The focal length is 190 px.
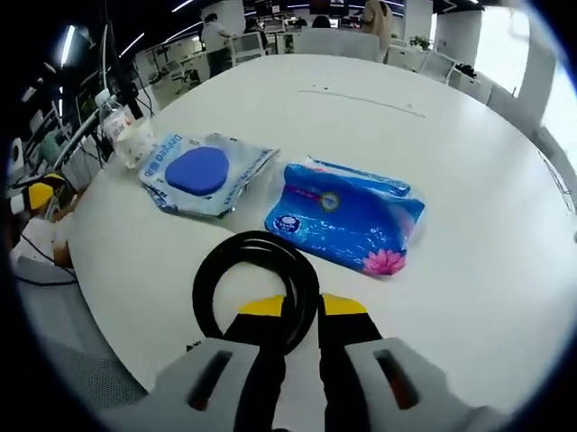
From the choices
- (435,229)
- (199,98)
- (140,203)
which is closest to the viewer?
(435,229)

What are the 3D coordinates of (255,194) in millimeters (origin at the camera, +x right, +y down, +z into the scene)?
(-44, -18, 203)

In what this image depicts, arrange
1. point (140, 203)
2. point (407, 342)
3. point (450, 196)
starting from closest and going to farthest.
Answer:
point (407, 342) < point (450, 196) < point (140, 203)

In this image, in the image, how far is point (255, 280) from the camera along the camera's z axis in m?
0.15

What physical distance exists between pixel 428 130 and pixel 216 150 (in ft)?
1.20

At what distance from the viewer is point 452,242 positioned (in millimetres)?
153

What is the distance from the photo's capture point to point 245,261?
0.16m

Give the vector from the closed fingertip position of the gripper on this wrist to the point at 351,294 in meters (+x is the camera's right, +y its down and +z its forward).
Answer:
(0.032, 0.012, 0.011)

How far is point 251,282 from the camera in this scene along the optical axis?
0.490 ft

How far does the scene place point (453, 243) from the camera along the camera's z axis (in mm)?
152

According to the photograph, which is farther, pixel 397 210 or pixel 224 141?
pixel 224 141

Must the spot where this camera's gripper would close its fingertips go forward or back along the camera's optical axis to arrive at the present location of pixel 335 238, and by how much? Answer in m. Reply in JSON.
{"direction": "forward", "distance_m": 0.036}

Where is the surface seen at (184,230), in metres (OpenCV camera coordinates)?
(-0.122, 0.021, 0.182)

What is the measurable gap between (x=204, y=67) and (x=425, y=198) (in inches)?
173.76

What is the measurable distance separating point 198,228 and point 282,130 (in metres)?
0.19

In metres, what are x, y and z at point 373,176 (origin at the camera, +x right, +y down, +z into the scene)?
(0.088, -0.040, 0.205)

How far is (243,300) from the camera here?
0.14 metres

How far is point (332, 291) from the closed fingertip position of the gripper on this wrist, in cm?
2.4

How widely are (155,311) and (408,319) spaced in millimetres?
232

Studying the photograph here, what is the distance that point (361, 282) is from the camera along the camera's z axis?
0.472 feet

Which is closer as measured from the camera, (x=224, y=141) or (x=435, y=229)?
(x=435, y=229)

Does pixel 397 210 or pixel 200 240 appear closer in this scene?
pixel 397 210

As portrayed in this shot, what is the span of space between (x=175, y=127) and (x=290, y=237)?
1.257 ft

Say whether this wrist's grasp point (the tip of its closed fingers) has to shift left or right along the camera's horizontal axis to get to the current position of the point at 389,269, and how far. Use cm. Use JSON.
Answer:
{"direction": "right", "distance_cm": 6.5}

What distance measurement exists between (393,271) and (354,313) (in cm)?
7.5

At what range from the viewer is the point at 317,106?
1.047 ft

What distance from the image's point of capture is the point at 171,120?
37.2 centimetres
